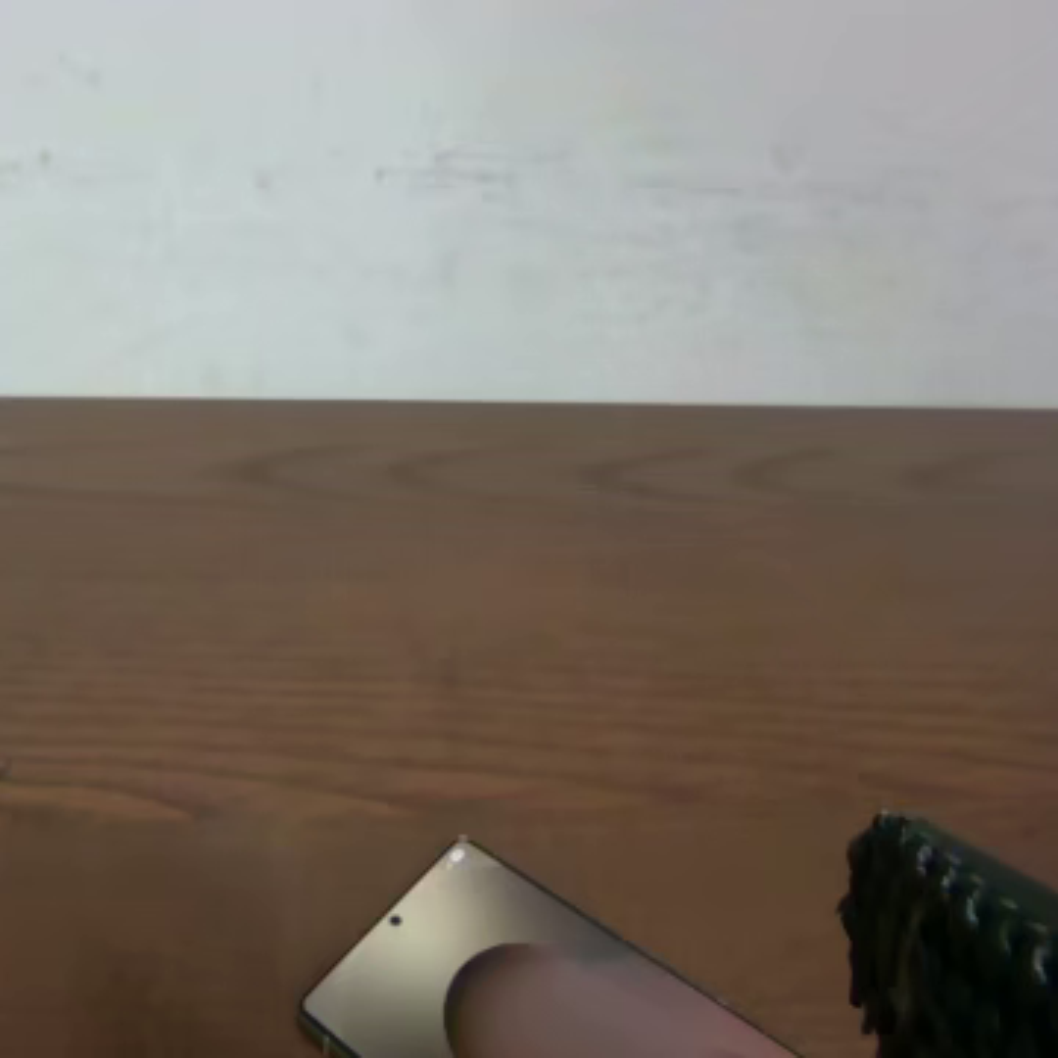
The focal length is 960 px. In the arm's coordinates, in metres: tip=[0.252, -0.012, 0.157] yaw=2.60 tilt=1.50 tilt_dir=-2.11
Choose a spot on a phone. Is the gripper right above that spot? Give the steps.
Phone: pixel (489, 974)
Going straight down, the gripper lands: below the image
Offset right in the image ≈ 0.035 m
Offset up in the image ≈ 0.101 m
Image right, in the arm's axes = (cos(yaw), sin(yaw)) = (cos(2.60), sin(2.60)) = (-0.857, 0.516)
Image up, in the arm's axes = (-sin(yaw), cos(yaw)) = (-0.516, -0.857)
Move = offset right × image right + offset up × image up = 0.035 × (-0.857, 0.516) + 0.101 × (-0.516, -0.857) = (-0.082, -0.068) m
New position = tip + move = (0.252, -0.012) + (-0.082, -0.068) = (0.170, -0.080) m
Distance to move = √((-0.082)² + (-0.068)²) = 0.107 m
Lined up (within 0.02 m)? 0.107 ≥ 0.02, so no
